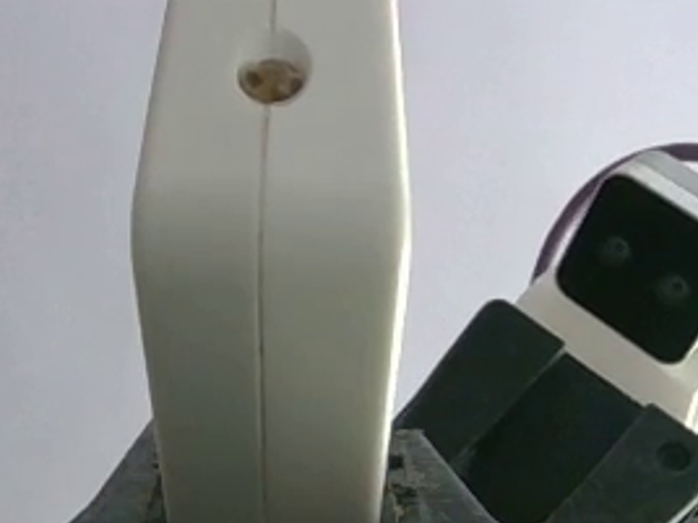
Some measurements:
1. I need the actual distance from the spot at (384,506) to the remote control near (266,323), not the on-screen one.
The distance is about 0.033 m.
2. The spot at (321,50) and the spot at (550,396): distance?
0.196 m
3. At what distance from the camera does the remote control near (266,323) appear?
I'd say 0.085 m.
